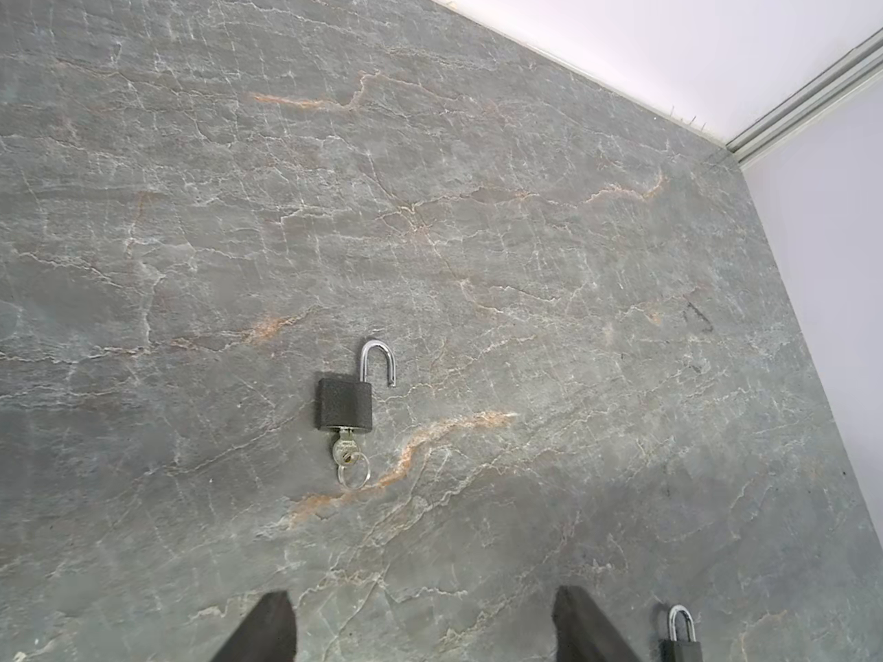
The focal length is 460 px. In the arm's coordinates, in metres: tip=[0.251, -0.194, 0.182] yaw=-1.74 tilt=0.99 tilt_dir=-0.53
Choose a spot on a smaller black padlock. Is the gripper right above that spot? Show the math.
Smaller black padlock: at (679, 651)
Spot straight below the gripper: (250, 601)
Error right in the picture: about 0.296 m
Error up in the picture: about -0.037 m
Picture right, in the arm's axes = (cos(yaw), sin(yaw)) = (cos(-1.74), sin(-1.74)) = (-0.168, -0.986)
Picture up, in the arm's axes = (-sin(yaw), cos(yaw)) = (0.986, -0.168)
Move = error right * picture right + error up * picture up = 0.296 * (-0.168, -0.986) + (-0.037) * (0.986, -0.168) = (-0.086, -0.286) m
Target = tip + move = (0.251, -0.194) + (-0.086, -0.286) = (0.165, -0.480) m
Distance to move = sqrt((-0.086)^2 + (-0.286)^2) = 0.299 m
Lined up (within 0.02 m)? 0.299 >= 0.02, so no
